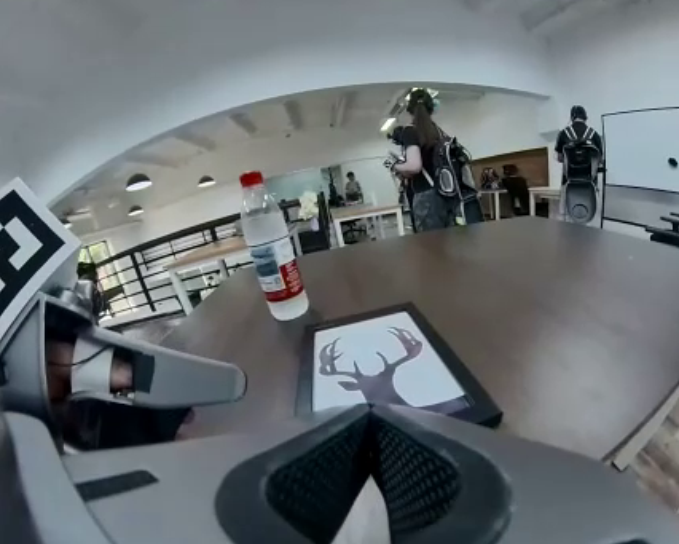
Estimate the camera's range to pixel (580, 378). 0.4 feet.
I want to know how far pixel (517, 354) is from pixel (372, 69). 10.1 feet.
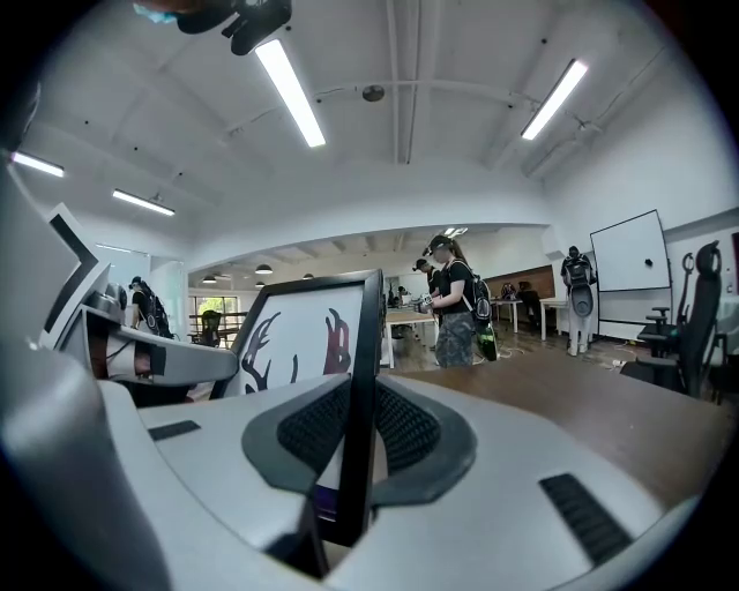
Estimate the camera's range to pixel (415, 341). 12.1 feet.
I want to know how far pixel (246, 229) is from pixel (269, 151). 4.9 feet.
